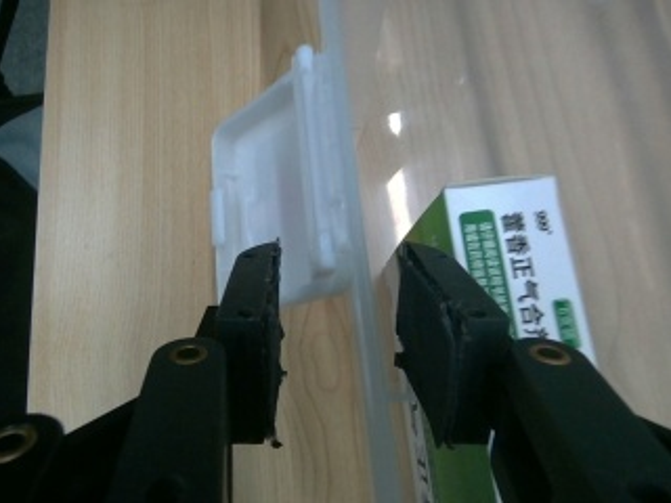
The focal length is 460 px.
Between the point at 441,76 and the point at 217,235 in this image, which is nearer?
the point at 217,235

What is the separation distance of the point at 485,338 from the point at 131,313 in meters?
0.172

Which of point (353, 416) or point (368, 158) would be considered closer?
point (353, 416)

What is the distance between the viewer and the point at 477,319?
7.1cm

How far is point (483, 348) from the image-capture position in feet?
0.236

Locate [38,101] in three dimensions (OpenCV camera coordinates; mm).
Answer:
(-248, -126, 361)

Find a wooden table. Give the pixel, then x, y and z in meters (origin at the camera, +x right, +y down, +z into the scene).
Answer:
(131,135), at (-0.102, -0.058, 0.220)

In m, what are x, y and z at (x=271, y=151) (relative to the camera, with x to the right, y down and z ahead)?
(-0.021, -0.032, 0.144)

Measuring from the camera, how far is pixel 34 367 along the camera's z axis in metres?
0.189

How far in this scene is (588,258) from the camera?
213 millimetres

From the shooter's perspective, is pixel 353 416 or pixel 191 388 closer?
pixel 191 388

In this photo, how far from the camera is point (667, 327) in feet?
0.678

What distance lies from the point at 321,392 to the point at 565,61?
0.669ft

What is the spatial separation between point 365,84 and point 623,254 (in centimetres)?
14.4

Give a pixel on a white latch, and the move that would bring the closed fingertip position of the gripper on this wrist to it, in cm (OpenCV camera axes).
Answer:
(277,198), offset (-1.7, -2.2, 2.0)

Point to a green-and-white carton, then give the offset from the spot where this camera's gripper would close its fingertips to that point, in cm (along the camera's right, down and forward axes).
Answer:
(514, 252), offset (4.3, -0.6, 0.1)

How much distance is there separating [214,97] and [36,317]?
135 millimetres

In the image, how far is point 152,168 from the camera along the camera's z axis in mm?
216

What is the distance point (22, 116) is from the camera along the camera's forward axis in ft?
1.112

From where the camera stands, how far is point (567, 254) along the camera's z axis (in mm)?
114
